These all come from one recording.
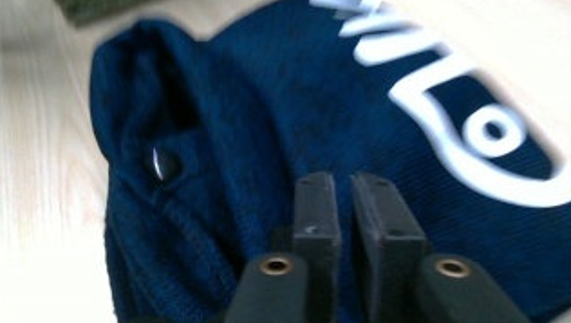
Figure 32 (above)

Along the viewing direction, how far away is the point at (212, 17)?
Maybe 12.1 inches.
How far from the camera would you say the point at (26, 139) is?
It's 9.9 inches away.
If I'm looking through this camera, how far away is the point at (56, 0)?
I'd say 11.8 inches.
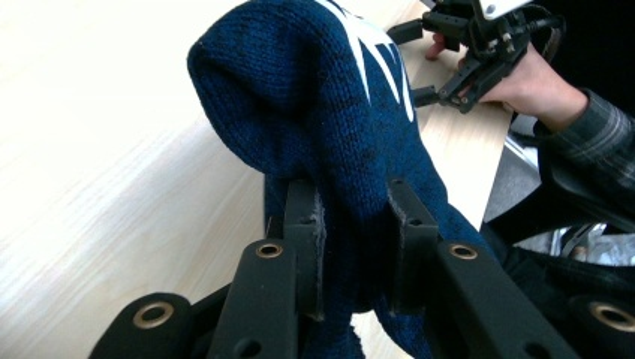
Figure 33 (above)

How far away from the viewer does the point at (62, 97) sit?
Somewhere near 9.5 inches.
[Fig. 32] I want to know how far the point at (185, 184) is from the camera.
It's 4.8 inches away.
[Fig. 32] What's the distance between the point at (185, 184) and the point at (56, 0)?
Best guess: 10.1 inches.
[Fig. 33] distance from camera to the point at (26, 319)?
Around 7.7 inches.
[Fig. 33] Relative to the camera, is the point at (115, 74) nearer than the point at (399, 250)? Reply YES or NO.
NO.
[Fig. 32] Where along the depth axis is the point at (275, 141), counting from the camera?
Close to 5.0 inches.
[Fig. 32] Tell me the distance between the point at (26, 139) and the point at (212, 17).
The distance is about 6.1 inches.
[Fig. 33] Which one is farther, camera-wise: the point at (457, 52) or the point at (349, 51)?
My answer is the point at (457, 52).
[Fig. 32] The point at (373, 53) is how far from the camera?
I'd say 6.0 inches.
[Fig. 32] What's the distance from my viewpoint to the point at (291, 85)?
The depth is 5.6 inches.
